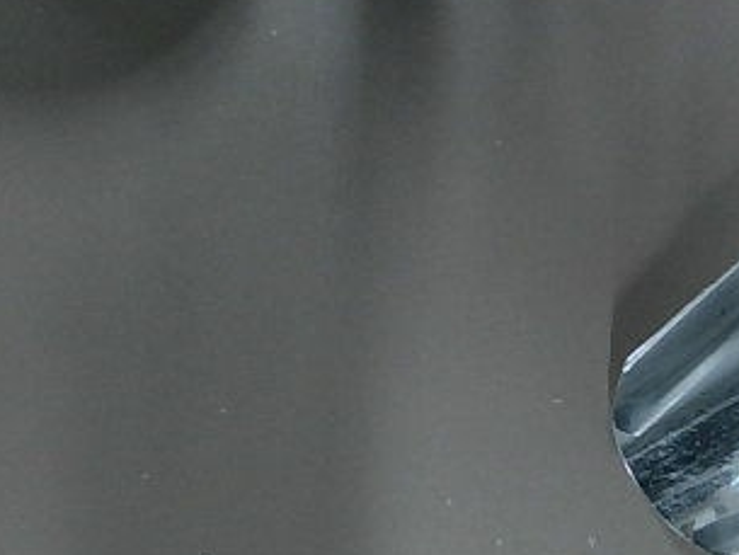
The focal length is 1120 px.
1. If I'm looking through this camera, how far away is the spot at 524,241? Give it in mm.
I'd say 326 millimetres.
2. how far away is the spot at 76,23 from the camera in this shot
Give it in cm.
That's 34.1 centimetres.
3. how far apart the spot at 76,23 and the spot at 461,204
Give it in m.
Just about 0.123 metres.
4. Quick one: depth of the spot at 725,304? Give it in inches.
Roughly 11.8 inches from the viewpoint.
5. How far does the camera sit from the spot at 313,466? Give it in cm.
It's about 32.8 centimetres away.
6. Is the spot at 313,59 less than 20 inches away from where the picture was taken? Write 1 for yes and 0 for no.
1
